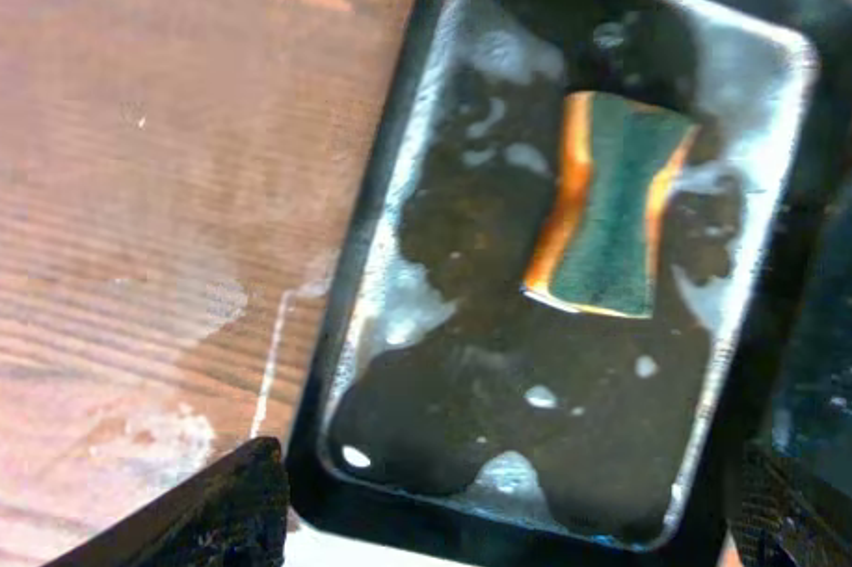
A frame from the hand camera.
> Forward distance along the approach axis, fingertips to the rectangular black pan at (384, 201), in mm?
176
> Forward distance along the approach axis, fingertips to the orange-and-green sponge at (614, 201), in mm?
162
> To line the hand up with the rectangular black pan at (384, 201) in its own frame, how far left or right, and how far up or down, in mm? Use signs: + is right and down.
(-54, 22)
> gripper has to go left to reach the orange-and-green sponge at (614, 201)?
No.
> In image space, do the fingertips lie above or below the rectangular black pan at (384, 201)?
Below.
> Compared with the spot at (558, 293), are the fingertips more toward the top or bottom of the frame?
Bottom.
